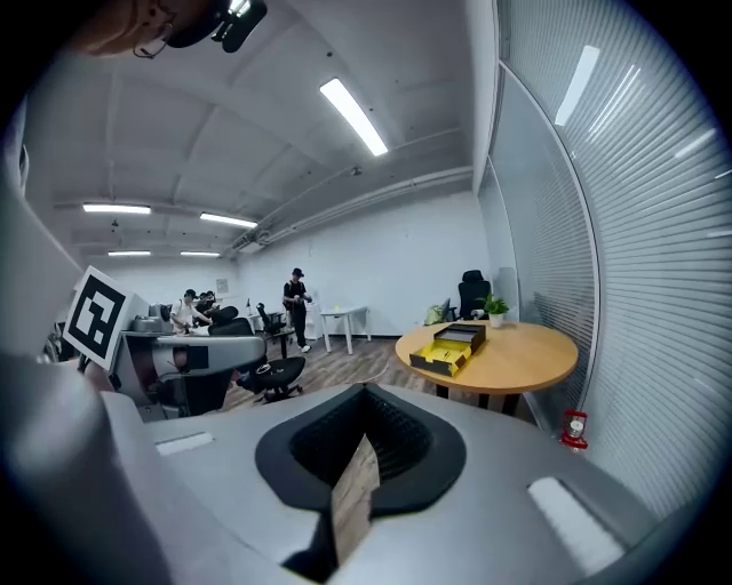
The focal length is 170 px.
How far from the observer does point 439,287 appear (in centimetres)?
297.6

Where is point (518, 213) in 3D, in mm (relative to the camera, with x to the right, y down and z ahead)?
(1279, -691, 1092)

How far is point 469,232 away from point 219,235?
6902 mm

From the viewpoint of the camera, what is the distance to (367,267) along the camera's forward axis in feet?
11.781

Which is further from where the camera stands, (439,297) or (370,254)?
(370,254)

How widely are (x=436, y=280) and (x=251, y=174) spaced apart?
4.275 m

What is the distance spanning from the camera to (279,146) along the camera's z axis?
231.0 centimetres

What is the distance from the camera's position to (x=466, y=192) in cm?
258.9

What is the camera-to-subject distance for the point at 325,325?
316.3 centimetres

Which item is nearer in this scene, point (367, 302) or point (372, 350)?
point (372, 350)

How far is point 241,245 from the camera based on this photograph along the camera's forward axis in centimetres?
441.2

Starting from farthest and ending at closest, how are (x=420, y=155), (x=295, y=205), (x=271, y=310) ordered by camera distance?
(x=271, y=310) → (x=295, y=205) → (x=420, y=155)

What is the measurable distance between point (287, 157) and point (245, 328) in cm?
316.7

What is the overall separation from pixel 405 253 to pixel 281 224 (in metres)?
3.601

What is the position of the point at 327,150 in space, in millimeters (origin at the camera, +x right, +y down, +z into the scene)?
(-706, -2632, 2554)

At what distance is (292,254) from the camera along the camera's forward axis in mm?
4567

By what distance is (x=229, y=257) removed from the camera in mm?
5706

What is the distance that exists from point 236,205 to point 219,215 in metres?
1.258

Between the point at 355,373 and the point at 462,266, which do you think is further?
the point at 462,266

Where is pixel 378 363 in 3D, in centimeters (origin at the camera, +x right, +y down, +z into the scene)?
(16.2, 98.7, 236.5)

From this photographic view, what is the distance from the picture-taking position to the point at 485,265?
2562 millimetres

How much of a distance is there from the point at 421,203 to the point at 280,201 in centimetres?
330.3

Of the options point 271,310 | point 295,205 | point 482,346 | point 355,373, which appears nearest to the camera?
point 482,346
